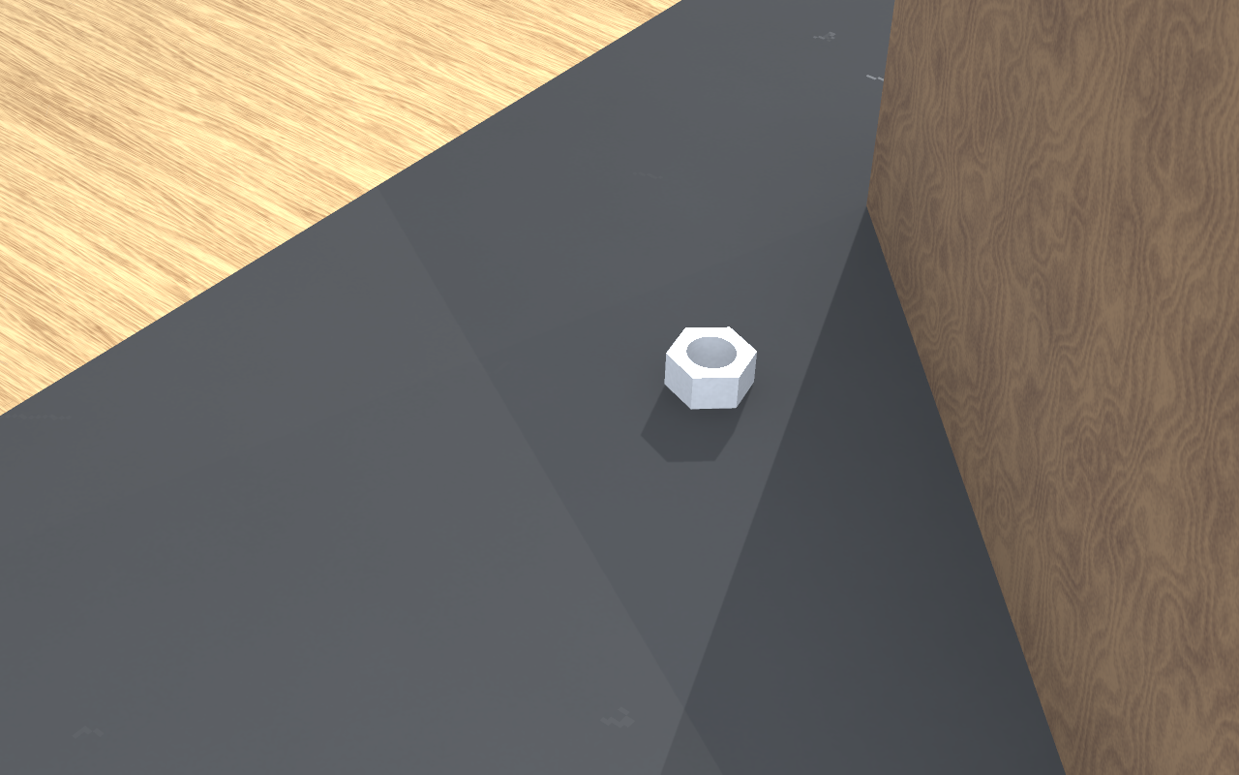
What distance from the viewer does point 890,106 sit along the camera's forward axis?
326mm

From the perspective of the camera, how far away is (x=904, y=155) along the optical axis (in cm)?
31.8

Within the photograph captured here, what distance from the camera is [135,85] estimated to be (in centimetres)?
192.6

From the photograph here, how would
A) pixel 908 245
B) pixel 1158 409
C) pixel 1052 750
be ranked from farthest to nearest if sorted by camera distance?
pixel 908 245 → pixel 1052 750 → pixel 1158 409

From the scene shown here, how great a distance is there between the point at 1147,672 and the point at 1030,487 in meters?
0.04

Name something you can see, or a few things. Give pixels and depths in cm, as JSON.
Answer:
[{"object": "nut", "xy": [710, 367], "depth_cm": 31.0}]

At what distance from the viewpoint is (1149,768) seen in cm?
21.7

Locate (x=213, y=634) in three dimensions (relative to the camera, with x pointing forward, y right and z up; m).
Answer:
(0.262, -0.057, -0.035)

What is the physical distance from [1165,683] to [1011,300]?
69 mm

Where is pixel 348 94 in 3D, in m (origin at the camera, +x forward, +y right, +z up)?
(1.925, -0.279, 0.302)

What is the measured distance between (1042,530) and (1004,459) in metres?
0.02

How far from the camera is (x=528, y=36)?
2.03 metres

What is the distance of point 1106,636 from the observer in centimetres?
23.0

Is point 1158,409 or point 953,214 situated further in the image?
point 953,214

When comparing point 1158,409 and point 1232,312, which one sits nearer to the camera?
point 1232,312

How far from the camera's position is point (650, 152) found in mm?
359

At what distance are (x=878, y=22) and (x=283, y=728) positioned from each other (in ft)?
0.72

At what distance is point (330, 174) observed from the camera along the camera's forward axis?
71.32 inches
